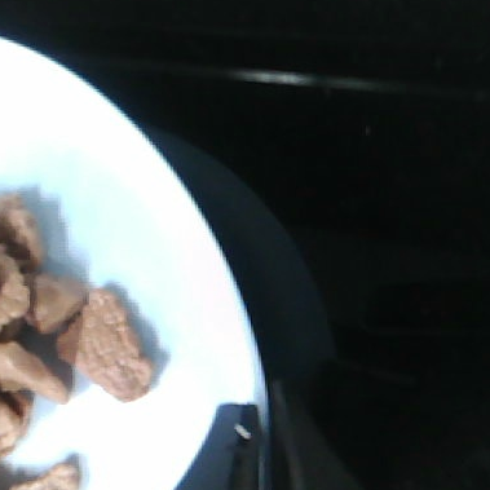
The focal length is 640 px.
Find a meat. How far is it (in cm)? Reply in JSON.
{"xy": [101, 343], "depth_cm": 13.9}
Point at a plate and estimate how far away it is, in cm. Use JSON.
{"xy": [29, 129], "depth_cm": 14.1}
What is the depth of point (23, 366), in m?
0.139
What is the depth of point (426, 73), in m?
0.146
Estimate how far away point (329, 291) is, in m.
0.148
